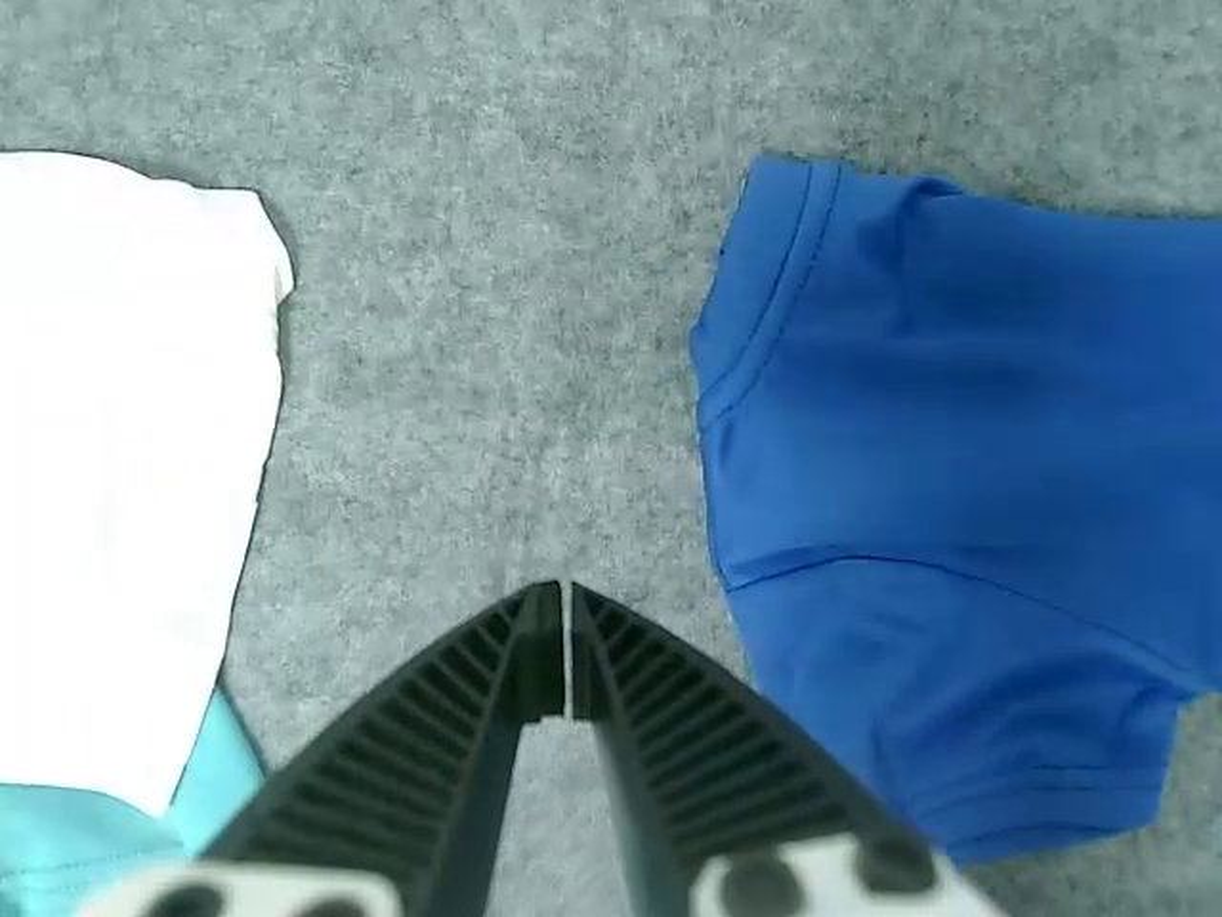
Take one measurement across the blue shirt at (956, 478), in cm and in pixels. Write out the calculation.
Physical span ≈ 19.7 cm
Edges: (956, 186), (956, 858)
Apparent span = 858 - 186 = 672 px
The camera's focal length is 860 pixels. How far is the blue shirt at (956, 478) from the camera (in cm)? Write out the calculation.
Distance from the camera = focal length × physical span / apparent span = 860 × 19.7 / 672 = 25.2 cm
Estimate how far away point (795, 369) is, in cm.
24.3
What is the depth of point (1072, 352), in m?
0.25
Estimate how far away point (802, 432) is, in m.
0.24
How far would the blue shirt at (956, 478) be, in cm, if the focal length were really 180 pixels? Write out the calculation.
Distance from the camera = focal length × physical span / apparent span = 180 × 19.7 / 672 = 5.3 cm
